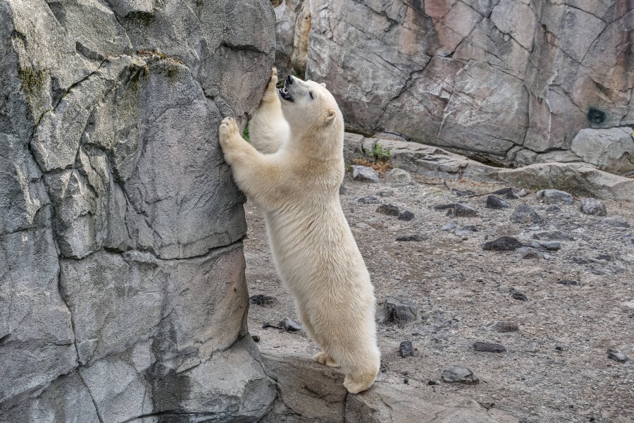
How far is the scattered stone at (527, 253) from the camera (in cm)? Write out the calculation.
Endpoints: (515, 253), (541, 253)
Physical size ~ 28.4 cm
Size in pixels = 541 - 515 = 26 px
Focal length ~ 690 px
Distance = focal length * physical size / size in pixels = 690 * 28.4 / 26 = 753.7 cm
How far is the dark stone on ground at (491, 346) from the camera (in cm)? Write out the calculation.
Endpoints: (472, 345), (506, 348)
Physical size ~ 26.3 cm
Size in pixels = sqrt((506 - 472)**2 + (348 - 345)**2) = 34 px
Distance = focal length * physical size / size in pixels = 690 * 26.3 / 34 = 533.7 cm
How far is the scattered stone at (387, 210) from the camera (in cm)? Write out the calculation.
Endpoints: (377, 206), (400, 212)
Physical size ~ 30.0 cm
Size in pixels = sqrt((400 - 377)**2 + (212 - 206)**2) = 24 px
Distance = focal length * physical size / size in pixels = 690 * 30.0 / 24 = 862.5 cm
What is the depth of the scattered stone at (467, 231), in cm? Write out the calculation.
Endpoints: (454, 234), (476, 226)
Physical size ~ 27.8 cm
Size in pixels = sqrt((476 - 454)**2 + (234 - 226)**2) = 23 px
Distance = focal length * physical size / size in pixels = 690 * 27.8 / 23 = 834.0 cm
